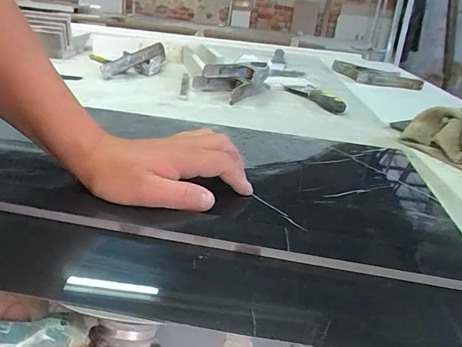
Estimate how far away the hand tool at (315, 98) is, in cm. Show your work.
Opposite edges: (284, 86), (341, 113)
Physical span parallel to the image plane ≈ 12.9 cm
Span in pixels = √((341 - 284)² + (113 - 86)²) = 63 px
Focal length ≈ 360 px
Depth = focal length · physical span / span in pixels = 360 · 12.9 / 63 = 73.7 cm
